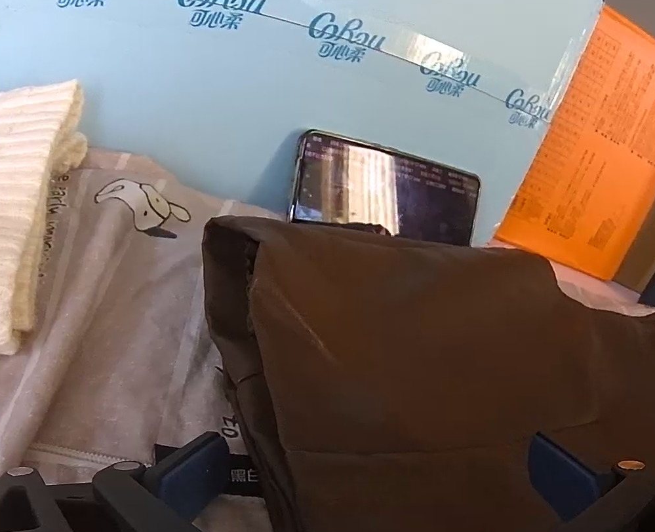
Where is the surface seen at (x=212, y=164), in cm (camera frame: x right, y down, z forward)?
(-7.9, -7.0, 32.4)

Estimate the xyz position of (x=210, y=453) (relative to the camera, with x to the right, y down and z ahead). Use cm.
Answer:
(-3.1, 4.7, 11.8)

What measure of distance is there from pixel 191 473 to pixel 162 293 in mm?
122

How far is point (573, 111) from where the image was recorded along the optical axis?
0.44 meters

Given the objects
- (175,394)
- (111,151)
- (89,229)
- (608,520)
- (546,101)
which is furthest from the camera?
(546,101)

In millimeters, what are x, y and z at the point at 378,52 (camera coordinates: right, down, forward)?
(32, -150, 319)

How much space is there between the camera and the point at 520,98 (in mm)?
372

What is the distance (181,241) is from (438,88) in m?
0.22

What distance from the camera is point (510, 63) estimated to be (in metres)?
0.35

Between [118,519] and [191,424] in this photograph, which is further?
[191,424]

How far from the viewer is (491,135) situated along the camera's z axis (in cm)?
38.3

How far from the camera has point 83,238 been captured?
0.21 metres

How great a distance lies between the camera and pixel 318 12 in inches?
11.46

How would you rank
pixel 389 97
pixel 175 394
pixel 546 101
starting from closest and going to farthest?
1. pixel 175 394
2. pixel 389 97
3. pixel 546 101

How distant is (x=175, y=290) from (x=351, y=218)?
162 mm

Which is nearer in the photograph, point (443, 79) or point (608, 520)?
point (608, 520)

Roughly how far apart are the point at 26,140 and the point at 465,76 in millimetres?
301

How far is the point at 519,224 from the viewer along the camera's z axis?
0.50 metres

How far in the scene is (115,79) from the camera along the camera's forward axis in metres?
0.27

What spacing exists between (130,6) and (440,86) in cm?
22.6

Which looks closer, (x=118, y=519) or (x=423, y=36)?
(x=118, y=519)

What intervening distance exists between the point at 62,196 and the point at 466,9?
29.7 cm

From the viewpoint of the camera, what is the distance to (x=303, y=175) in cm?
33.2
